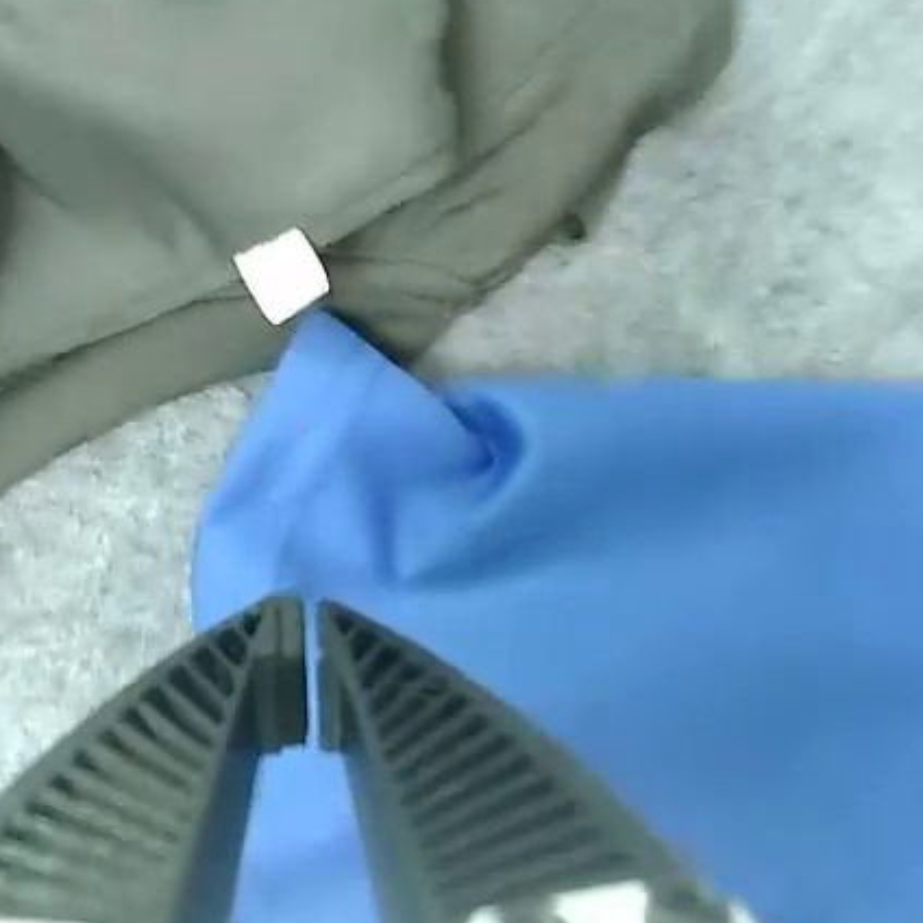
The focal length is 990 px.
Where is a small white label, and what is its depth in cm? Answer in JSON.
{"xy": [281, 277], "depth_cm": 16.9}
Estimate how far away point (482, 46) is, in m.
0.178
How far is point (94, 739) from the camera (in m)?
0.098
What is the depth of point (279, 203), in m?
0.163
